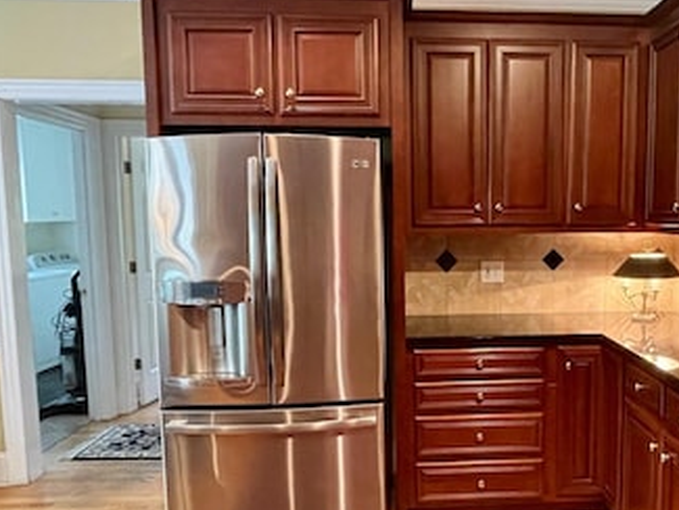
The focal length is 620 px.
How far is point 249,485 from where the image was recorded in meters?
2.74

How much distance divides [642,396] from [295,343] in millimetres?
1446

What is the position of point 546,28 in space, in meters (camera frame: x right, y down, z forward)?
(1.00, -1.09, 2.87)

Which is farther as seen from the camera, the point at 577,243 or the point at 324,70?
the point at 577,243

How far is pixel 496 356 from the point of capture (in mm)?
2830

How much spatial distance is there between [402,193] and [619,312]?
149cm

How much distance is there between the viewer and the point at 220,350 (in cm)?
268

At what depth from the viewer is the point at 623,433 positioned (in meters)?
2.56

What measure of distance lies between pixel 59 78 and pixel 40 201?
2.31 meters

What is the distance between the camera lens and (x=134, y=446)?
14.2ft

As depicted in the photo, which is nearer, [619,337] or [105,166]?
[619,337]

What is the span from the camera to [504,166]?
295 cm

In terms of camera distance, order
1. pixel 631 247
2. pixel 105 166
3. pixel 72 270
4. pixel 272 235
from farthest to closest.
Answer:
pixel 72 270 → pixel 105 166 → pixel 631 247 → pixel 272 235

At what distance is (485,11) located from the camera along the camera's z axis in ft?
9.55

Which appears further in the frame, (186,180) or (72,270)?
(72,270)

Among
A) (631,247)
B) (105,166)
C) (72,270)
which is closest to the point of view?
(631,247)

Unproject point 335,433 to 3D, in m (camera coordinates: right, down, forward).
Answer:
(0.00, 0.77, 2.70)

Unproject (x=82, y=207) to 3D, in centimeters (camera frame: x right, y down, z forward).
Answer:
(-172, -32, 475)

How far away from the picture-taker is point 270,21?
2.74 metres

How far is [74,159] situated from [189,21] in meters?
2.30

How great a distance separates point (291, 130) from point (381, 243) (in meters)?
0.66

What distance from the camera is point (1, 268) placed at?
12.2 feet

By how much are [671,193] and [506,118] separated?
2.84 feet
